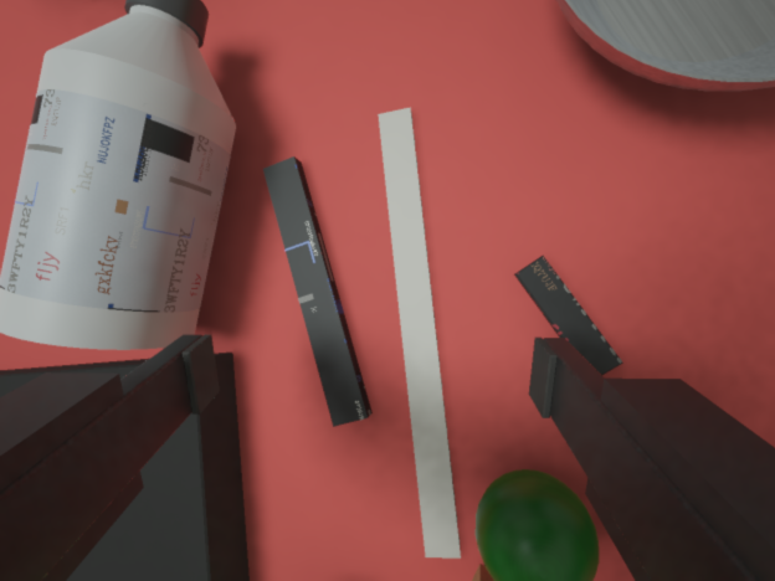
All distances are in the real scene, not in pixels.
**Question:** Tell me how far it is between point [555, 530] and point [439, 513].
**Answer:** 5.8 cm.

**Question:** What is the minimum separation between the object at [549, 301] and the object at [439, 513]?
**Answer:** 3.6 cm.

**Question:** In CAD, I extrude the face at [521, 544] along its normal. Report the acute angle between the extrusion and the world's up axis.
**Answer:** 25 degrees.

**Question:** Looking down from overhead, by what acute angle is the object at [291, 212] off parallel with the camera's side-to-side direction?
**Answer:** 73 degrees.

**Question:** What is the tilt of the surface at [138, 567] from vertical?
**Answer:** 90 degrees.

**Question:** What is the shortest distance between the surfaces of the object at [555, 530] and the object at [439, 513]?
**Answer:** 1.4 cm.

